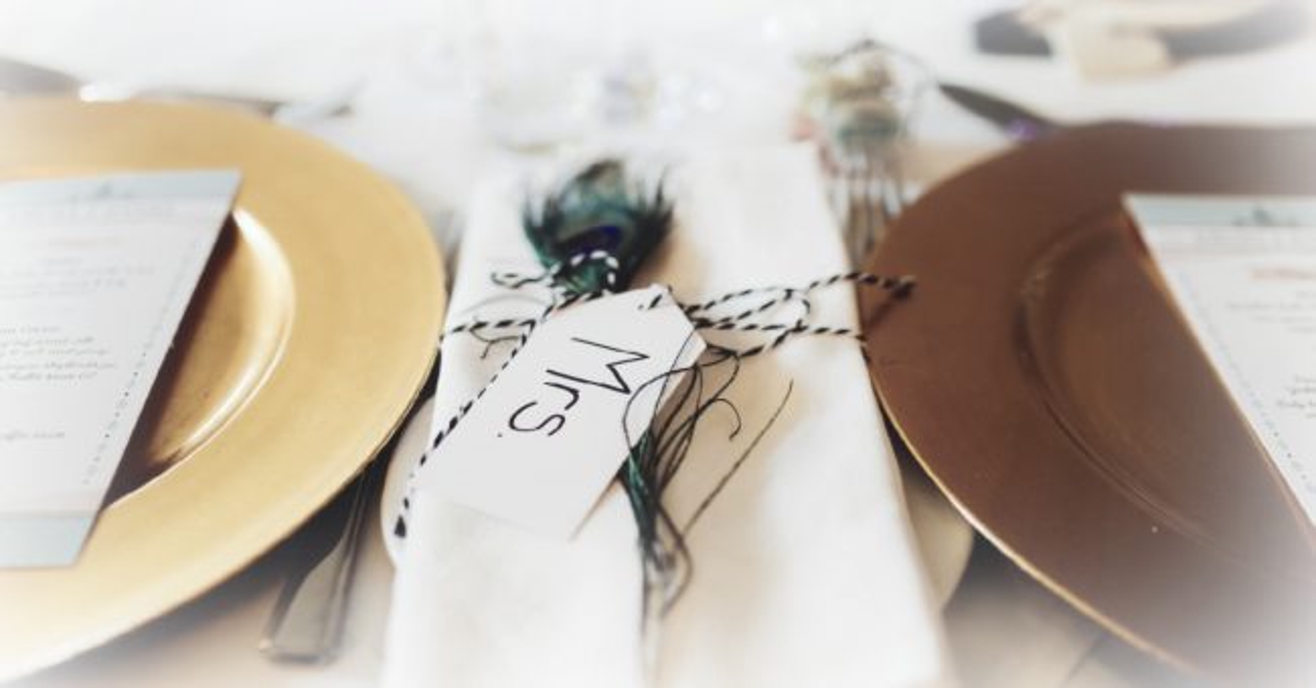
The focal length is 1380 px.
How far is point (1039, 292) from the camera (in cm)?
40.9
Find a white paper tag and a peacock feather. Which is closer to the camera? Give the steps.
White paper tag: pixel (565, 411), depth ≈ 35.1 cm
Peacock feather: pixel (598, 227), depth ≈ 41.7 cm
Comparison: 35.1 < 41.7
Closer to the camera: white paper tag
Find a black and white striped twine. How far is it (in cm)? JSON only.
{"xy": [689, 308], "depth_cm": 39.0}
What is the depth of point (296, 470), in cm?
34.6
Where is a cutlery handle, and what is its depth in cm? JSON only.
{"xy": [320, 585], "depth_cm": 33.8}
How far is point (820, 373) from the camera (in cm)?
37.3
